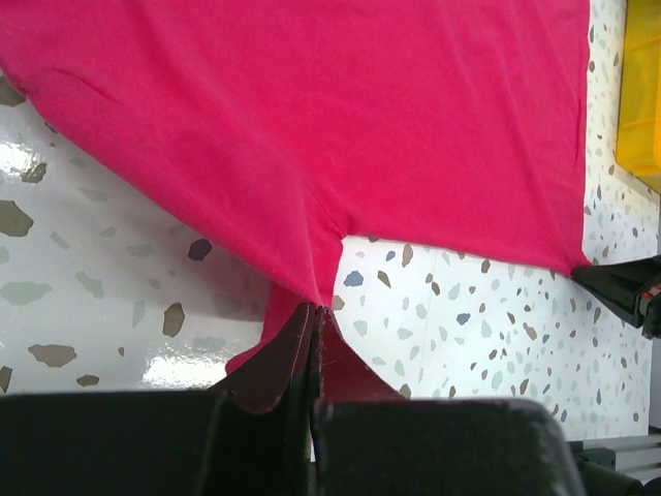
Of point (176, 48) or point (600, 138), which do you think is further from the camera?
point (600, 138)

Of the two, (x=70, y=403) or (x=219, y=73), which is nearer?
(x=70, y=403)

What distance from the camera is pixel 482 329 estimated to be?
0.402m

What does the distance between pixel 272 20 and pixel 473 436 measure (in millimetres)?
313

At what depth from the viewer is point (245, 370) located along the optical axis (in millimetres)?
90

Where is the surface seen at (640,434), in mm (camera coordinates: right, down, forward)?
(454, 274, 596)

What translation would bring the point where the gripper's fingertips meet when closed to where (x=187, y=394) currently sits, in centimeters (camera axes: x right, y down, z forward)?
(-0.5, -1.2, -11.4)

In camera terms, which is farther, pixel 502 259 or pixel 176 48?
pixel 502 259

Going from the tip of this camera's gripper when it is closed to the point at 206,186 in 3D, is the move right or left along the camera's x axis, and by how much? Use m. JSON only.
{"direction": "left", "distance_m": 0.067}

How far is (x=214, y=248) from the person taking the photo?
0.258m

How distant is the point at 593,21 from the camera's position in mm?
549

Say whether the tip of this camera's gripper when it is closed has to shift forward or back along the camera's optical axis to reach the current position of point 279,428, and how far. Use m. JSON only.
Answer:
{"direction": "back", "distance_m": 0.095}

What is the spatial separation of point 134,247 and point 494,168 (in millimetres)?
345

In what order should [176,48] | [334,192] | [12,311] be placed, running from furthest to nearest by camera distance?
[334,192] → [176,48] → [12,311]

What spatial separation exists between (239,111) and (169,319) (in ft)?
0.461

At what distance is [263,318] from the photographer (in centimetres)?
27.4

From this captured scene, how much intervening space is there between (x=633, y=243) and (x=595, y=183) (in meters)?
0.140

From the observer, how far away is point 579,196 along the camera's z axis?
0.511 metres

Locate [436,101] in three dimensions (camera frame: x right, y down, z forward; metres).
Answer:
(0.092, -0.138, 0.370)

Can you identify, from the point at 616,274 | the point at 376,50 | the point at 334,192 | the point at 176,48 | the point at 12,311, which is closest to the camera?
the point at 12,311

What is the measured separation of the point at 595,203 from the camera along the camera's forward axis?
53.9cm

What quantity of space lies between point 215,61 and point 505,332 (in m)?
0.368

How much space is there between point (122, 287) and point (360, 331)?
17.3cm

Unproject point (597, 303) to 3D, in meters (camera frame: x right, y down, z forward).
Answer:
(0.349, 0.070, 0.535)

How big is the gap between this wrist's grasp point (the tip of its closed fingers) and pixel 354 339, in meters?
0.175

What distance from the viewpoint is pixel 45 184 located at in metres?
0.210

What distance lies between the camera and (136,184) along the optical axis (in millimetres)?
208
